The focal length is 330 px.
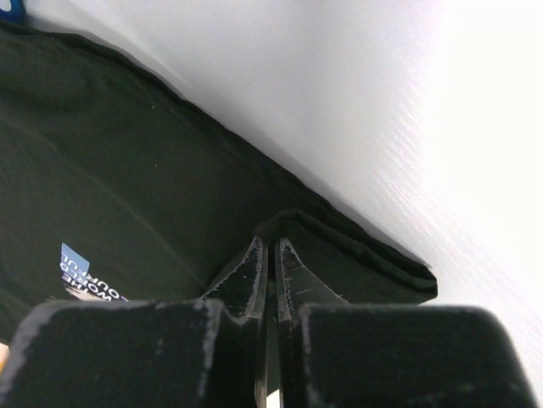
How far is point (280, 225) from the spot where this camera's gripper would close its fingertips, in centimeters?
3.1

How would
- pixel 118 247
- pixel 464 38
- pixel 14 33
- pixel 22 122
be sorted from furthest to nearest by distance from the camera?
pixel 118 247
pixel 22 122
pixel 14 33
pixel 464 38

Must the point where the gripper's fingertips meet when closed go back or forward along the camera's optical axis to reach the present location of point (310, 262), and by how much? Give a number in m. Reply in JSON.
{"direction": "forward", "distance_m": 0.035}

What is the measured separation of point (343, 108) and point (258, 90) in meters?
0.040

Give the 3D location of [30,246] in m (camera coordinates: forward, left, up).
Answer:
(0.348, 0.261, -0.042)

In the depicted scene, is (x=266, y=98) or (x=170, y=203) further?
(x=170, y=203)

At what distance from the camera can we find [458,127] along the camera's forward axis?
12.8cm

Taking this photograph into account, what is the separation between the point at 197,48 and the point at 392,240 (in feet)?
0.435

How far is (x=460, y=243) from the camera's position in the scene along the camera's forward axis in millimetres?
154

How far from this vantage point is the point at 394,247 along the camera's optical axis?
6.67 inches

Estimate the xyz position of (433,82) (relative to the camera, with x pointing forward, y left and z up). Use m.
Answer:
(0.123, -0.059, 0.047)

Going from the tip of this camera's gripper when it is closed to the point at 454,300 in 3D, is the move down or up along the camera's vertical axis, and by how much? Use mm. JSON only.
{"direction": "down", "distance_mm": 32}

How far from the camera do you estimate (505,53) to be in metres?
0.110

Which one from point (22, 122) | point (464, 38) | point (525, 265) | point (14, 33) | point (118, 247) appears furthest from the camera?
point (118, 247)

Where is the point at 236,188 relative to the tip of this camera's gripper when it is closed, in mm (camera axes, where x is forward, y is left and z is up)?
(37, 21, 27)

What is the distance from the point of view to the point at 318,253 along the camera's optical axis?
0.181 metres

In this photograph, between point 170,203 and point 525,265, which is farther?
point 170,203

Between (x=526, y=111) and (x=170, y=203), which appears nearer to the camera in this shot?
(x=526, y=111)

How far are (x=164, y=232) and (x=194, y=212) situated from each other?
0.036 metres

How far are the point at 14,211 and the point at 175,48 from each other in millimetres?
271

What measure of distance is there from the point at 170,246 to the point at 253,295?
0.168 metres

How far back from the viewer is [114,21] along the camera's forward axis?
161mm

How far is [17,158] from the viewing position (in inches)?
10.30

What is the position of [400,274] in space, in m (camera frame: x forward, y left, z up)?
(0.170, -0.064, -0.035)

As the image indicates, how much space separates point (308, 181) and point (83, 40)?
0.136 meters

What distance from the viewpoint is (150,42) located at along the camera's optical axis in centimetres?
16.0

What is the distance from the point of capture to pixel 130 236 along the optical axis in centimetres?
25.4
